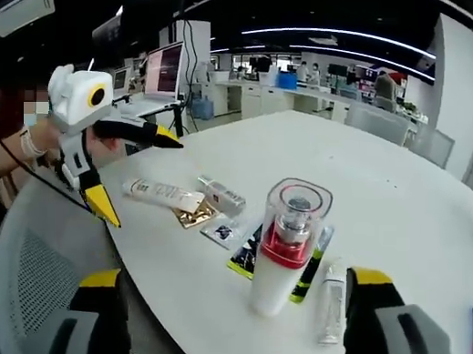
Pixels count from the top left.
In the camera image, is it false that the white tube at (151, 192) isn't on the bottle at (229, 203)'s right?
No.
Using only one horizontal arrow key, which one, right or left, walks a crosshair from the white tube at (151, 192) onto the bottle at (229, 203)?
Right.
